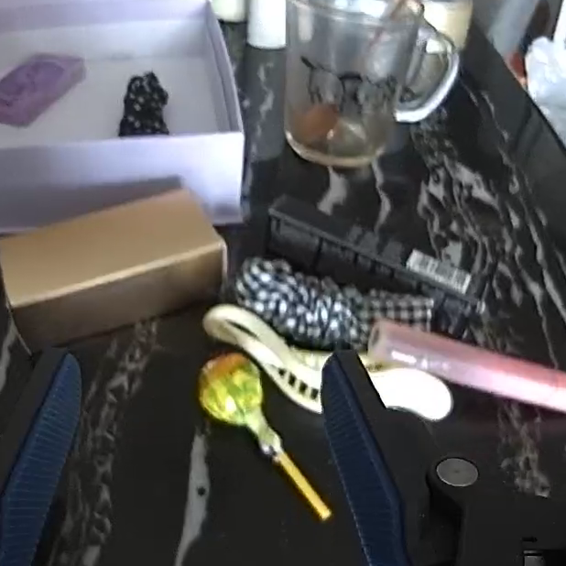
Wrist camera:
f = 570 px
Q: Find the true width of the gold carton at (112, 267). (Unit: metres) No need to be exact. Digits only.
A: 0.06
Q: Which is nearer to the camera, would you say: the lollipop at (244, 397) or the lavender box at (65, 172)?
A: lollipop
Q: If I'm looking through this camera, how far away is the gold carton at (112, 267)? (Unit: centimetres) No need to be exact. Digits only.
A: 24
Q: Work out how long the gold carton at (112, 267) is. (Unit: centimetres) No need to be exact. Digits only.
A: 10
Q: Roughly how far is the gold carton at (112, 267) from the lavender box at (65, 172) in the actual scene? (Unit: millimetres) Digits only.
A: 76
